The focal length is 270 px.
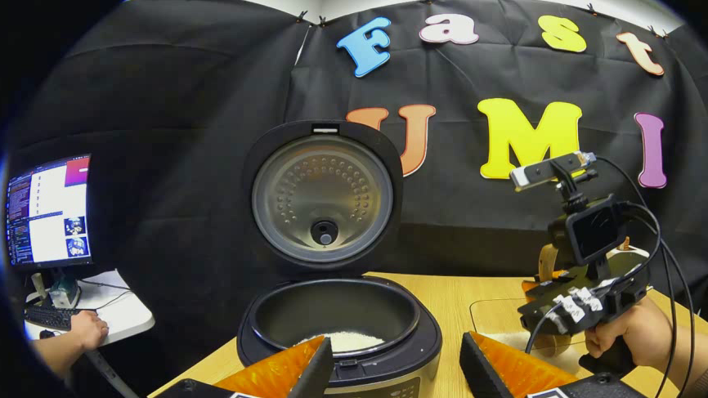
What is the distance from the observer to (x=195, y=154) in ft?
2.457

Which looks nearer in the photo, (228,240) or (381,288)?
(381,288)

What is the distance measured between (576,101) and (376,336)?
0.823 metres

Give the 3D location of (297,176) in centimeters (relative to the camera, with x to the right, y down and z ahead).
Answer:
(-7.0, -3.2, 31.7)

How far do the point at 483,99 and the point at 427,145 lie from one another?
0.236 meters

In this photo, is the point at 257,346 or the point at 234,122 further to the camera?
the point at 234,122

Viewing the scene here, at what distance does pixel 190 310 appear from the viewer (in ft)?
2.321

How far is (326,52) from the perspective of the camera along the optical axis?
3.022 ft

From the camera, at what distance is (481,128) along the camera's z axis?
2.121ft

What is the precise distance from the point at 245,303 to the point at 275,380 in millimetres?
893

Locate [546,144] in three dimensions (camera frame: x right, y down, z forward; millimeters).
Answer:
(505, -191, 548)

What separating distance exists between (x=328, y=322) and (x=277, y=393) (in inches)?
9.56

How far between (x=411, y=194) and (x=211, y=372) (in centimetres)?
68.6

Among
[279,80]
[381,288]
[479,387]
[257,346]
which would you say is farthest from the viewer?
[279,80]

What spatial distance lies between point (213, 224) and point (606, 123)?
1267mm

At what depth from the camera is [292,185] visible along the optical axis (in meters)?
0.318

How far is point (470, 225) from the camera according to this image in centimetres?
66.4

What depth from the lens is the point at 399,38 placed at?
783 millimetres

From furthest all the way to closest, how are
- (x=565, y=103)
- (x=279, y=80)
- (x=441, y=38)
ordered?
(x=279, y=80) → (x=441, y=38) → (x=565, y=103)

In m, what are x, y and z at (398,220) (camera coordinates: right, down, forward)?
(0.060, 0.032, 0.344)

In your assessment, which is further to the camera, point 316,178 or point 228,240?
point 228,240

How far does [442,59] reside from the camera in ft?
2.313

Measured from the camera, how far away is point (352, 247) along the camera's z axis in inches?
13.65
